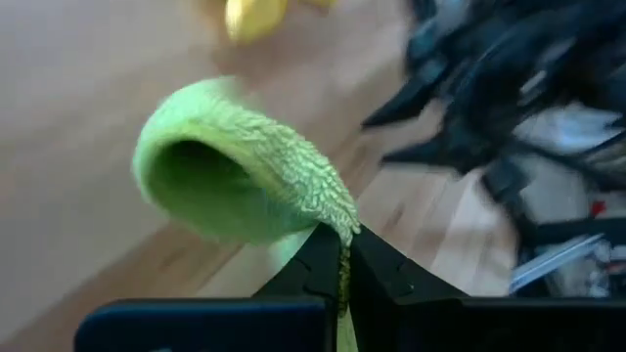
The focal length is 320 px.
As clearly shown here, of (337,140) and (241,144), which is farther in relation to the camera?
(337,140)

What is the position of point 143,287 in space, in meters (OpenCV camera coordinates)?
(-0.091, 0.058, 0.165)

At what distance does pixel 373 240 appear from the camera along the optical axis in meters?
0.086

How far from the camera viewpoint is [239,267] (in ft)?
0.664

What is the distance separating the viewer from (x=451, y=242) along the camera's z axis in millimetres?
392

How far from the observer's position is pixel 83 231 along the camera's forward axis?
0.501ft

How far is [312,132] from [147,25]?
0.138 m

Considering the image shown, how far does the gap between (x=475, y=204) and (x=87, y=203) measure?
0.465 metres

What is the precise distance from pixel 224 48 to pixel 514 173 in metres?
0.268

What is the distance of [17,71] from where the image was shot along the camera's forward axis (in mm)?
147

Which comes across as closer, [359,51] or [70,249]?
[70,249]

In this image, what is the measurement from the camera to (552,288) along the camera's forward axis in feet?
1.709

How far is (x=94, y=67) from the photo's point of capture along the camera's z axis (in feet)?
0.553

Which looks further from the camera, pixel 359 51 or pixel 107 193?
pixel 359 51

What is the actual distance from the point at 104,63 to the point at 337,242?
17.0cm

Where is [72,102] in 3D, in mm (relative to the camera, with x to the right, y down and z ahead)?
(-124, -39, 159)

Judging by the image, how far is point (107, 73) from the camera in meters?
0.172

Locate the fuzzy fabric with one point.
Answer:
[244,166]
